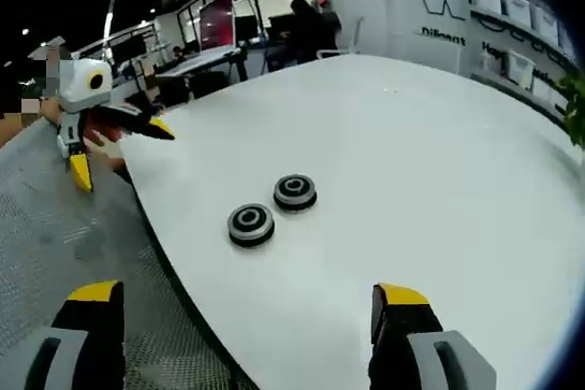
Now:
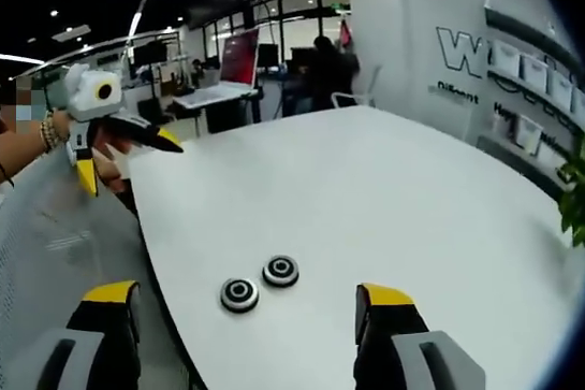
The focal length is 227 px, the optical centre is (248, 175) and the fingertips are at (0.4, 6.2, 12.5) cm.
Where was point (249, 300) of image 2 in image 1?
[262, 228]
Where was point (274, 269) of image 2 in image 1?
[287, 188]
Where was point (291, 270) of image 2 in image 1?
[307, 187]
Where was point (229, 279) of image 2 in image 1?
[236, 209]
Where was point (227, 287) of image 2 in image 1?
[234, 217]
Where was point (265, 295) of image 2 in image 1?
[280, 221]
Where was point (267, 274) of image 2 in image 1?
[280, 196]
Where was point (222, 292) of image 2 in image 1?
[230, 223]
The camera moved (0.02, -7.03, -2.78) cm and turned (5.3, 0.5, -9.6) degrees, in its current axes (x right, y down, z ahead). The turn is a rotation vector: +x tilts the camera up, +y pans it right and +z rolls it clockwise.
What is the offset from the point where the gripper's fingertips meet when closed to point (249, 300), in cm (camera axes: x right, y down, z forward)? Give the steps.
Same point in image 1: (262, 228)
Lens distortion: too large to triangulate
Estimated depth ≈ 21.9 cm
Right of the camera ≈ 0.2 cm
Down from the camera ≈ 13.5 cm
Offset = (right, down, depth) - fingertips = (0.2, 13.5, 21.9) - (0.4, 6.2, 12.5) = (-0.2, 7.3, 9.4) cm
Would closing now pinch that exact spot? no
